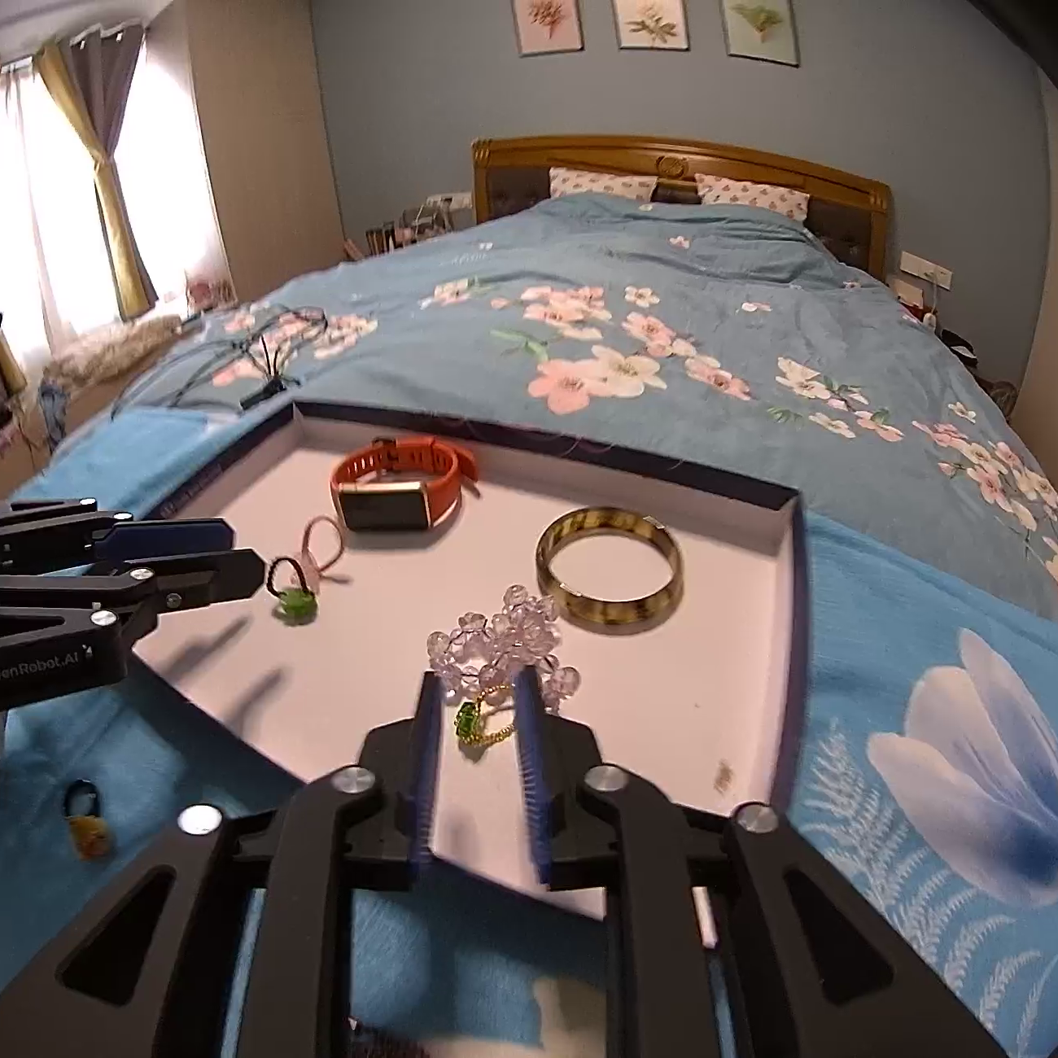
The way the wooden headboard located at 511,170 must go, vertically in the frame, to land at the tray located at 697,703 is down.
In distance from the camera, the wooden headboard located at 511,170 compared with the tray located at 697,703 is farther.
With the camera unmoved, the horizontal direction the tray located at 697,703 must move in to be centred is left.
